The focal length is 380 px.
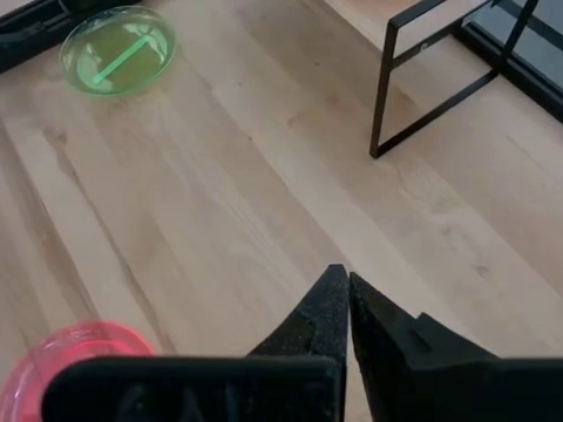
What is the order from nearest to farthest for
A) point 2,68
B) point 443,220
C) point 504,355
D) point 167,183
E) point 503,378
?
point 503,378 < point 504,355 < point 443,220 < point 167,183 < point 2,68

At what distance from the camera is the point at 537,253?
36.6cm

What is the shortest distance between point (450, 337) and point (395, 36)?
26.1 centimetres

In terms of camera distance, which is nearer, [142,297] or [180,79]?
[142,297]

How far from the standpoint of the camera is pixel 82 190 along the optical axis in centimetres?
45.3

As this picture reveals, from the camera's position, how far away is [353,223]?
0.401m

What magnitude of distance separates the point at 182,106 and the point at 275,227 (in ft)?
0.671

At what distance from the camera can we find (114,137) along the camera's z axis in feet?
1.564

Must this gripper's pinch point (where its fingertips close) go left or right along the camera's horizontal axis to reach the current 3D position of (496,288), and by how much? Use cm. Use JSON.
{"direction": "right", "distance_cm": 19.4}

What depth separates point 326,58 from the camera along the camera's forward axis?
49.0 cm

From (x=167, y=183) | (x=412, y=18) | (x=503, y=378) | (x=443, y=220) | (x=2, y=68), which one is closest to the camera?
(x=503, y=378)

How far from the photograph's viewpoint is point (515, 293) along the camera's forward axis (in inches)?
13.94

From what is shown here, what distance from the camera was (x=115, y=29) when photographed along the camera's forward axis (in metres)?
0.546

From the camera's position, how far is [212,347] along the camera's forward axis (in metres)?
0.368

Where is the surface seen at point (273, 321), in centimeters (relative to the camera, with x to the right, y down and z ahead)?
(-0.7, 10.8, 37.1)

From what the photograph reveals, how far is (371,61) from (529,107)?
19.8 cm

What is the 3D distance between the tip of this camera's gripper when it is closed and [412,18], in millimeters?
236

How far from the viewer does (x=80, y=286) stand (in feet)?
1.335

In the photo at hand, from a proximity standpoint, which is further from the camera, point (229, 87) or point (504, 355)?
point (229, 87)

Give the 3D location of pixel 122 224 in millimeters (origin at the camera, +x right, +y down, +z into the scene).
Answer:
(-175, 15, 430)

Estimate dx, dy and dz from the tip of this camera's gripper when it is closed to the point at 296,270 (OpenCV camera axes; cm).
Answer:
(-0.2, 4.1, 28.0)

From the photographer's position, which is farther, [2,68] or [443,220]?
[2,68]

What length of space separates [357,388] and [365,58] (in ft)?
1.275

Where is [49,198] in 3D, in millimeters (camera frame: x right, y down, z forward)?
(-267, -14, 453)

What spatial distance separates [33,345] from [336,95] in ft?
1.393

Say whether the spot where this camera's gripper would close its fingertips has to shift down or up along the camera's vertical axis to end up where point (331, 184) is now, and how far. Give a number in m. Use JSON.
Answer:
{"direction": "up", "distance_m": 0.049}

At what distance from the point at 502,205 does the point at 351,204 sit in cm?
16.1
